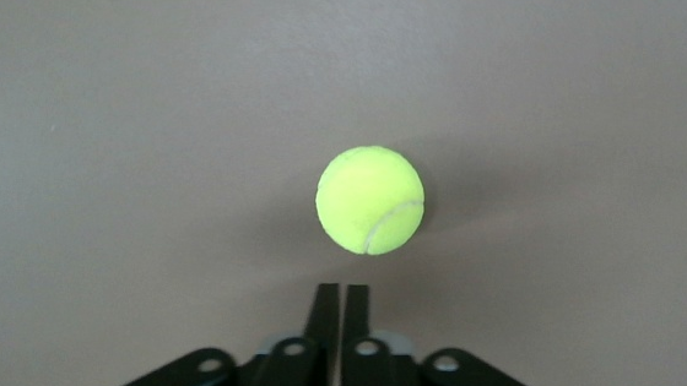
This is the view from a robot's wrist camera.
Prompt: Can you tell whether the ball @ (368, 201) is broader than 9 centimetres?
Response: No.

